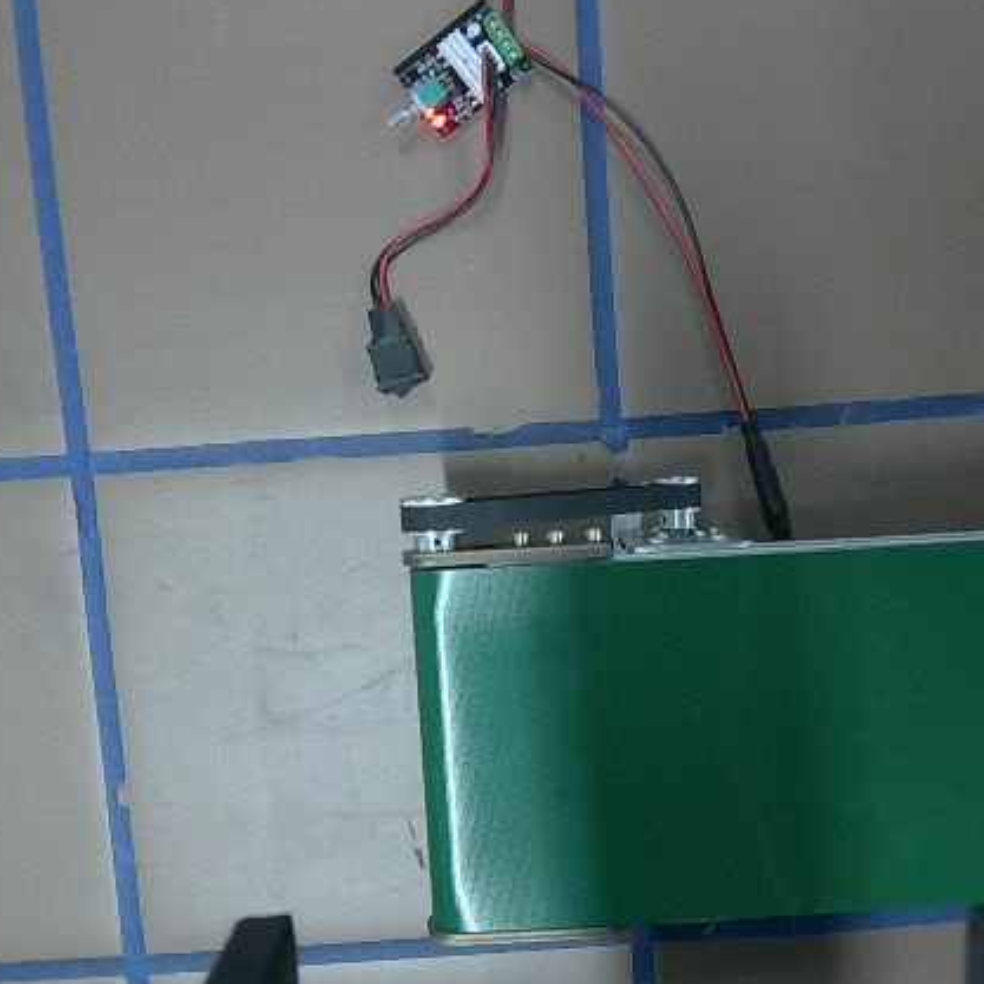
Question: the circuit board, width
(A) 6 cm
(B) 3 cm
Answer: (B) 3 cm

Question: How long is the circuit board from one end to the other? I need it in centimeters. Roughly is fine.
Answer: 5 cm

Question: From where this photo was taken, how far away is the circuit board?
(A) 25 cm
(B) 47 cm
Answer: (B) 47 cm

